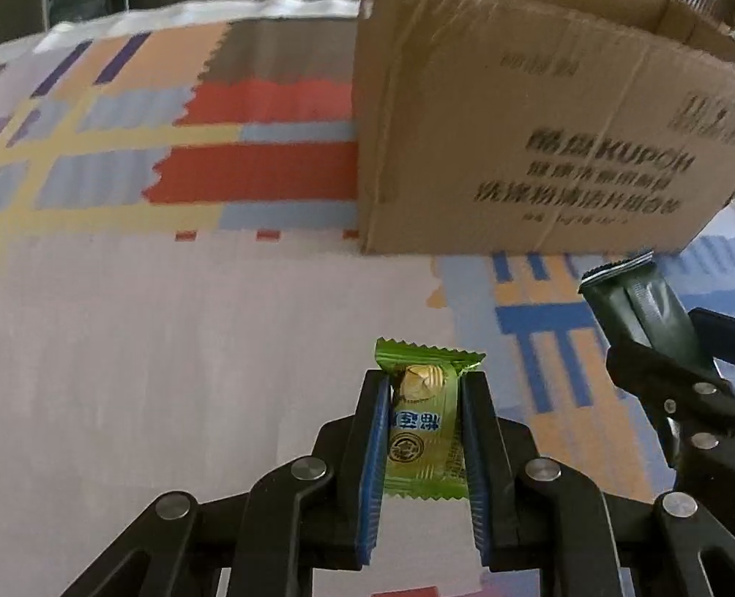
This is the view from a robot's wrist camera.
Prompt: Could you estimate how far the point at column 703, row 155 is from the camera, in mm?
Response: About 182 millimeters from the camera.

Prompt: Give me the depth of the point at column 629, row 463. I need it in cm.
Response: 18.3 centimeters, roughly.

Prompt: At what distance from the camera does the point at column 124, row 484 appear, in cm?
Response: About 16.5 centimeters.

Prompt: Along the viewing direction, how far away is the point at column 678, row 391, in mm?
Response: 110 millimeters from the camera.

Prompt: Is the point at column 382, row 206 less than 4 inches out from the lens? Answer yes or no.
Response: no

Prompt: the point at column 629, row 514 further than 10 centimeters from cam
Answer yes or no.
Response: no

